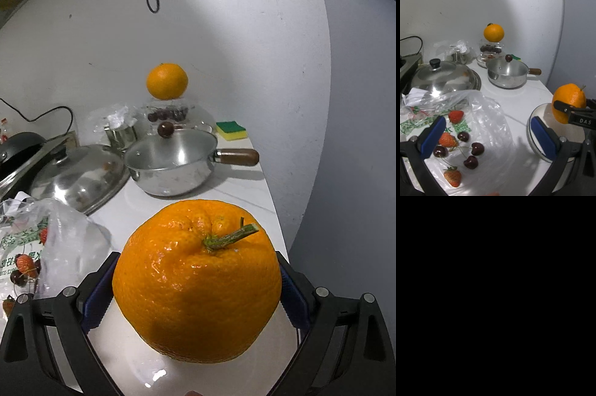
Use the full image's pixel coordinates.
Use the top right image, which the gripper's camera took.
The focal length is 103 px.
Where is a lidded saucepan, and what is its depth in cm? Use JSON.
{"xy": [507, 75], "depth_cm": 32.8}
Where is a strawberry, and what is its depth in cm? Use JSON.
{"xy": [456, 116], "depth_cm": 23.4}
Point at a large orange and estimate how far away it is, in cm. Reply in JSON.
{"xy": [567, 95], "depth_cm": 16.4}
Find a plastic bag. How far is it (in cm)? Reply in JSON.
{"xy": [488, 114], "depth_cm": 20.7}
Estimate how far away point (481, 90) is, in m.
0.361
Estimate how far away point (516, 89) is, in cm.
37.6
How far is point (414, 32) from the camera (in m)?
0.437
